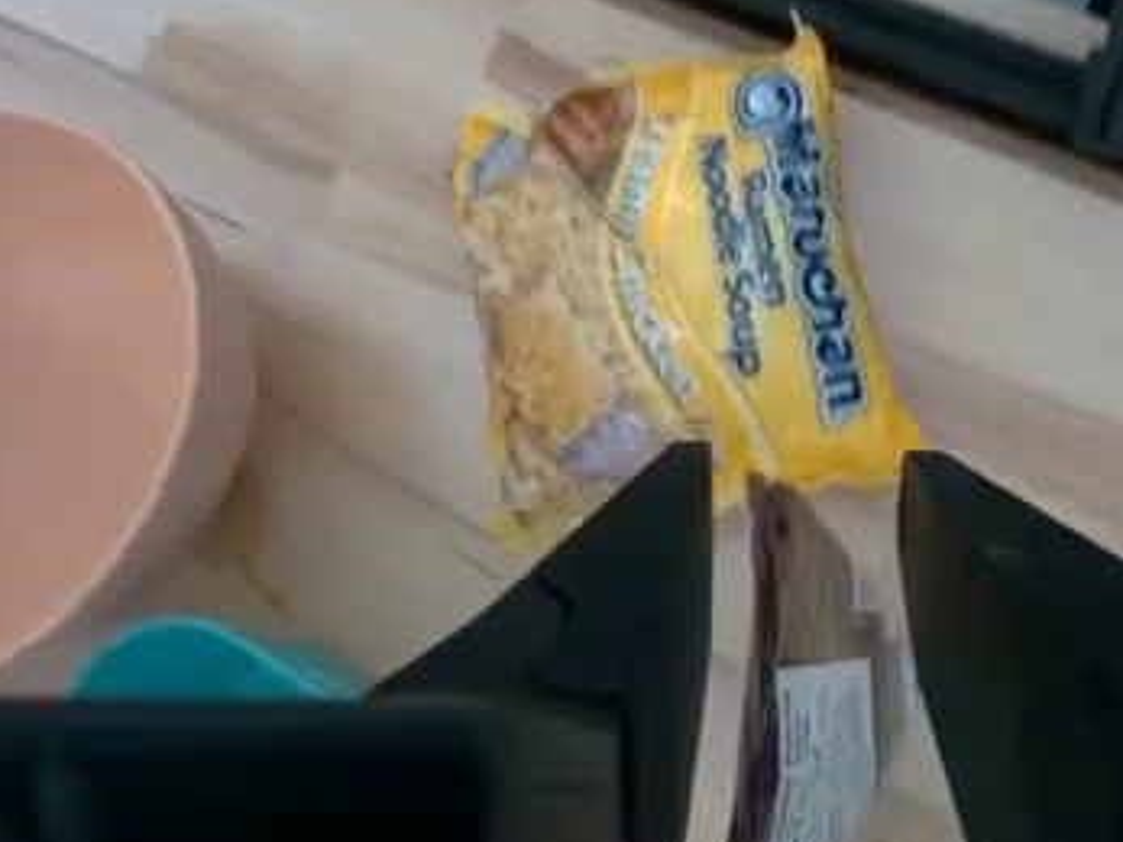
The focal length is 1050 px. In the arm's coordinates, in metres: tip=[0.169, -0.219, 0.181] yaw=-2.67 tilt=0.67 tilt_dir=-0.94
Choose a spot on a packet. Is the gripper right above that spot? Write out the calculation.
Packet: at (800, 681)
Where the gripper would land: (832, 562)
Gap right in the picture: about -0.006 m
Gap up in the picture: about -0.023 m
Picture right, in the arm's axes = (cos(yaw), sin(yaw)) = (cos(-2.67), sin(-2.67)) = (-0.891, -0.454)
Picture up, in the arm's axes = (-sin(yaw), cos(yaw)) = (0.454, -0.891)
Move = gap right * picture right + gap up * picture up = -0.006 * (-0.891, -0.454) + (-0.023) * (0.454, -0.891) = (-0.005, 0.023) m
Target = tip + move = (0.169, -0.219) + (-0.005, 0.023) = (0.164, -0.196) m
Distance to move = sqrt((-0.005)^2 + 0.023^2) = 0.024 m
Lined up (within 0.02 m)? 0.024 >= 0.02, so no
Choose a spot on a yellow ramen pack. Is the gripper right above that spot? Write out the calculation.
Yellow ramen pack: at (668, 276)
Where the gripper would land: (832, 562)
Gap right in the picture: about -0.041 m
Gap up in the picture: about 0.076 m
Picture right, in the arm's axes = (cos(yaw), sin(yaw)) = (cos(-2.67), sin(-2.67)) = (-0.891, -0.454)
Picture up, in the arm's axes = (-sin(yaw), cos(yaw)) = (0.454, -0.891)
Move = gap right * picture right + gap up * picture up = -0.041 * (-0.891, -0.454) + 0.076 * (0.454, -0.891) = (0.071, -0.049) m
Target = tip + move = (0.169, -0.219) + (0.071, -0.049) = (0.240, -0.268) m
Distance to move = sqrt(0.071^2 + (-0.049)^2) = 0.086 m
Lined up (within 0.02 m)? 0.086 >= 0.02, so no
